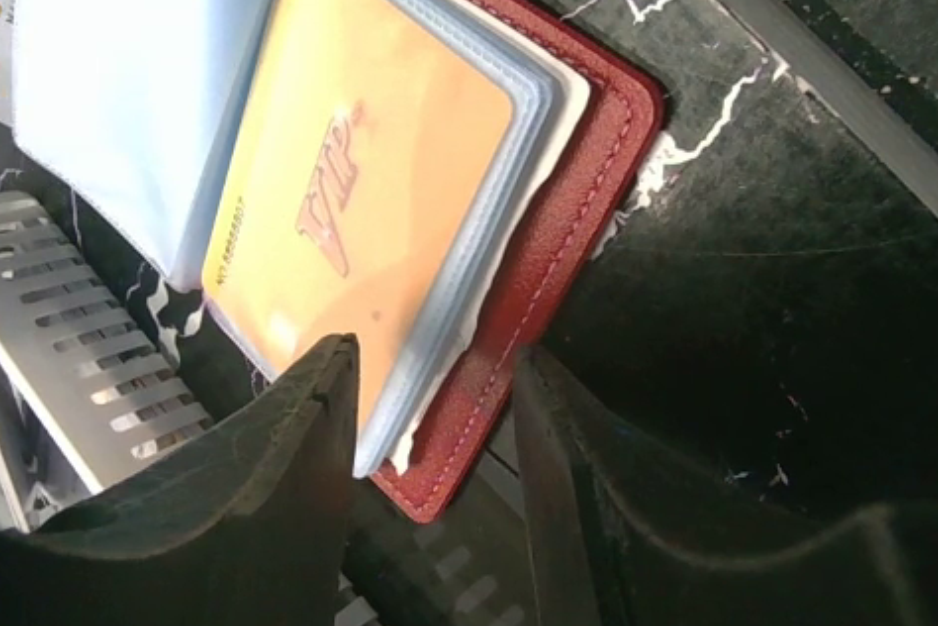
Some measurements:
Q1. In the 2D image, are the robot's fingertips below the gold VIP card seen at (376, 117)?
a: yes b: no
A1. a: yes

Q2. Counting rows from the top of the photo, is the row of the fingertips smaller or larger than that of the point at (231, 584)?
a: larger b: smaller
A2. b: smaller

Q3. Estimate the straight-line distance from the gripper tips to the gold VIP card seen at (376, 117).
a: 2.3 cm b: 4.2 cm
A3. b: 4.2 cm

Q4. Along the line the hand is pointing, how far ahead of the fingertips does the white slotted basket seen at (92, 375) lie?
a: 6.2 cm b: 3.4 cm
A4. b: 3.4 cm

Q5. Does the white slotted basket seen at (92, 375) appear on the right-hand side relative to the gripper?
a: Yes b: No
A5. b: No

